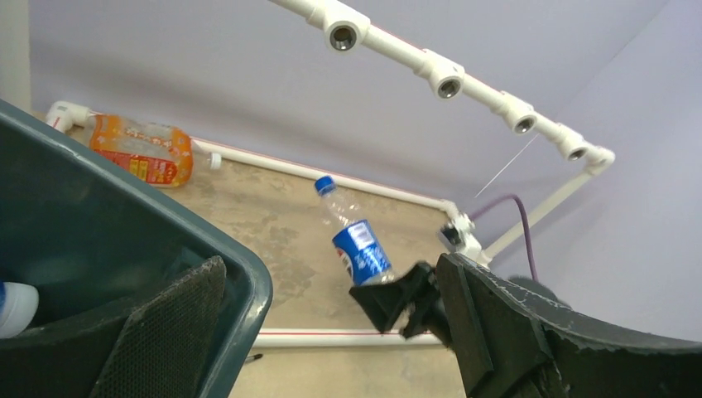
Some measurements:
Can you tell me whether the bin at pixel 101,236 or the bottle at pixel 359,250 is farther from the gripper's fingertips?
the bottle
Which side of the image would the white cap at pixel 21,304 move toward on its way to the bottle at pixel 359,250, the left or the right?
right
Against the white cap at pixel 21,304, is the bottle at pixel 359,250 farther from or nearer to the camera? Reply farther or closer.
farther
On the screen, which way vertically is the white cap at pixel 21,304 from the bin at pixel 101,236? Up or down?
down
